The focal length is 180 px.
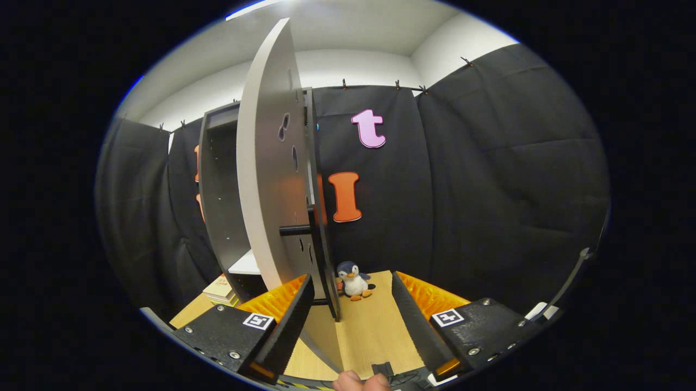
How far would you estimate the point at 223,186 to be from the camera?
0.51m

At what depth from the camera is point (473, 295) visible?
0.69 metres

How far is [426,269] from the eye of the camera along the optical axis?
99.3cm

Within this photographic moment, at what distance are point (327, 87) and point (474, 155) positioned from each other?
95.2cm

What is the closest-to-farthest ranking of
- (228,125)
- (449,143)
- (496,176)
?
(228,125) < (496,176) < (449,143)

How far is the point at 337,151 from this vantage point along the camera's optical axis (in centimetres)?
92.2

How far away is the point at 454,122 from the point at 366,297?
1.09 m

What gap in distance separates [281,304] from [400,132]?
1.04m

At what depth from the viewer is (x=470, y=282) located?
2.397 ft

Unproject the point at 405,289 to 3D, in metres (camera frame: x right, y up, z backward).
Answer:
(0.039, -0.073, -0.111)

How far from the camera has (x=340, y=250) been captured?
0.98 m

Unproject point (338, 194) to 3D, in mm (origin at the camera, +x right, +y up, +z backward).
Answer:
(-77, 53, -943)

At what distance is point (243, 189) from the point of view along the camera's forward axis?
10.7 centimetres

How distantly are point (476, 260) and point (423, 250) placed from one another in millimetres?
343

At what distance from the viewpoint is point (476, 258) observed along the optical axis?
0.72 meters

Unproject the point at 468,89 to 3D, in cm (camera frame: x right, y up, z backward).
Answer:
(59.6, 66.6, -57.4)

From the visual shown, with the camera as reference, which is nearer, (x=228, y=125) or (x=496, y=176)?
(x=228, y=125)

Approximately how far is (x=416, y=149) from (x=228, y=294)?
127.5cm

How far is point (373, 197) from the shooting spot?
3.131 feet

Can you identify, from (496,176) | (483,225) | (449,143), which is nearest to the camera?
(496,176)

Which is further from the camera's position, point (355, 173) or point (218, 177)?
point (355, 173)

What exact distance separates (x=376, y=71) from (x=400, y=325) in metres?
1.63

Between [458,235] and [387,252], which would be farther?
[387,252]
